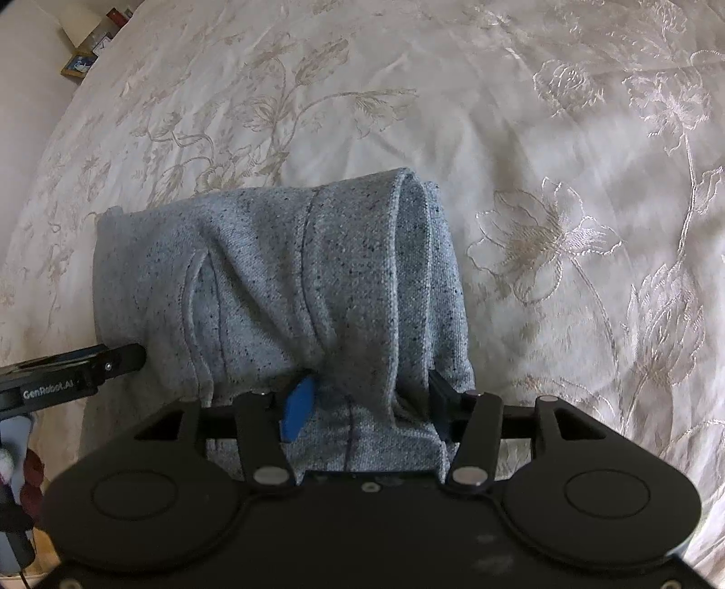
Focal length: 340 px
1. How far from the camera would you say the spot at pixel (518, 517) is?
43mm
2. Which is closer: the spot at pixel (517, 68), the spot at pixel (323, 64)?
The spot at pixel (517, 68)
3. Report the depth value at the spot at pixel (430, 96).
198mm
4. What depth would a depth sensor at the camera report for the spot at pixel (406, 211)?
133mm
